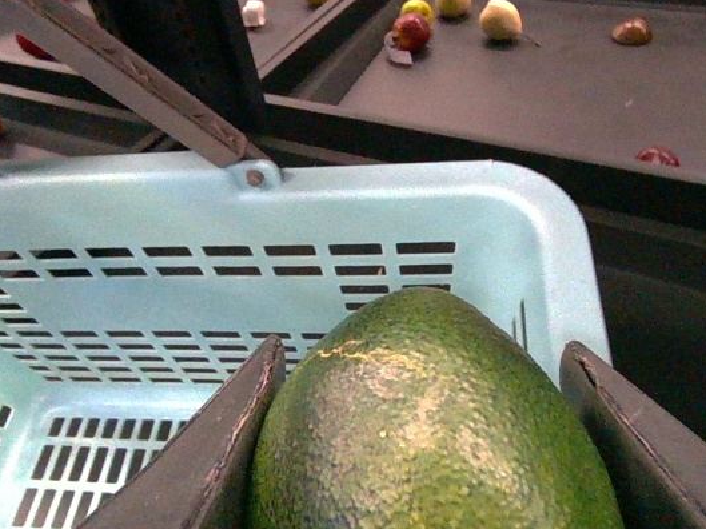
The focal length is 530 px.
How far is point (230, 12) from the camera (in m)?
0.77
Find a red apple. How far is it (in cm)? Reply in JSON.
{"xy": [413, 32], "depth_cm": 107.9}
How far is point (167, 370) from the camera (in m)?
0.35
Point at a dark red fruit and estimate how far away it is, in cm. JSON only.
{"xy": [658, 155], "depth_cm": 74.3}
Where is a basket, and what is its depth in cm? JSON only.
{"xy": [122, 279], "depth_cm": 26.7}
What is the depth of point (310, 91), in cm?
98.8
